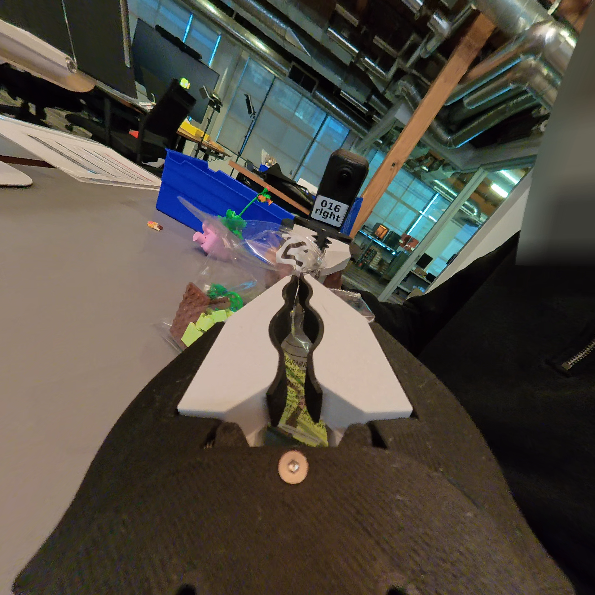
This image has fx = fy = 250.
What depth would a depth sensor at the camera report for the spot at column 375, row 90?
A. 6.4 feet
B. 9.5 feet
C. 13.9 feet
C
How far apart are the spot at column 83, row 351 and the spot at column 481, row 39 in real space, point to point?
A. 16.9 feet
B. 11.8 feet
B
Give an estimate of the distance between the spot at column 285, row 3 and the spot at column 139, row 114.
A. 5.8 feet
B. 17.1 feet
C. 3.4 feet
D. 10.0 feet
D
